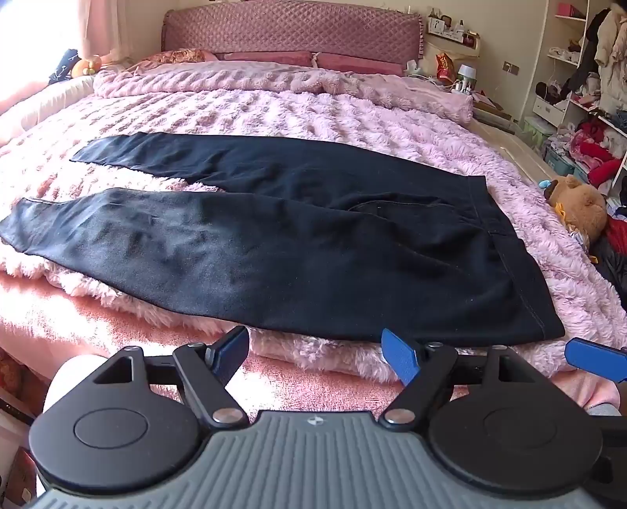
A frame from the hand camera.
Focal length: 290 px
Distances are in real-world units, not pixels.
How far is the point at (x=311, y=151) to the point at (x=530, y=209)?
Approximately 43.3 cm.
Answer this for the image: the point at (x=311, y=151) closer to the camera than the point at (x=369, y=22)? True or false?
True.
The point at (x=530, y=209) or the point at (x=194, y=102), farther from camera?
The point at (x=194, y=102).
